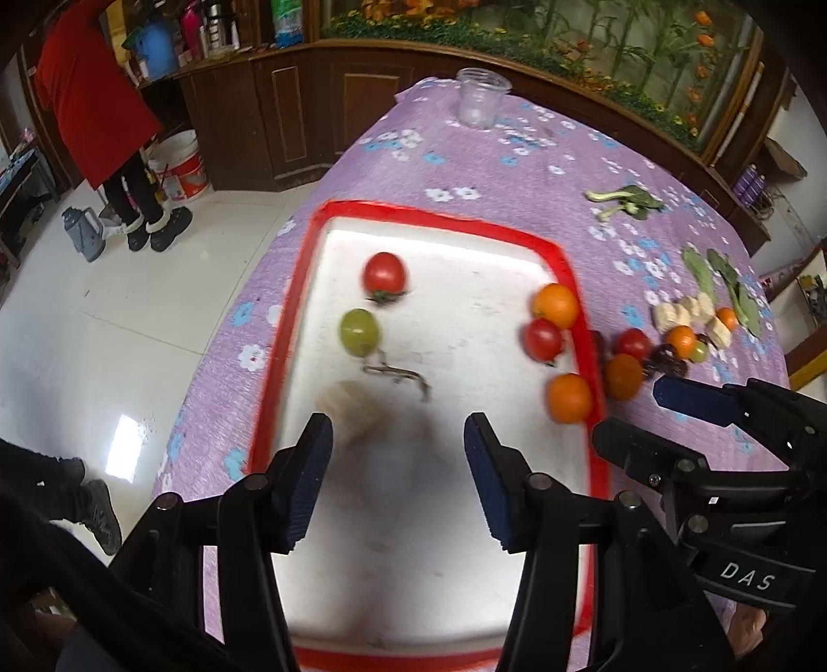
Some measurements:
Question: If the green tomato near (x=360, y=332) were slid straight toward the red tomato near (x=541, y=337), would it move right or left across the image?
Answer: right

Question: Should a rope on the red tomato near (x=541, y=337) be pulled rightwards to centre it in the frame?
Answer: no

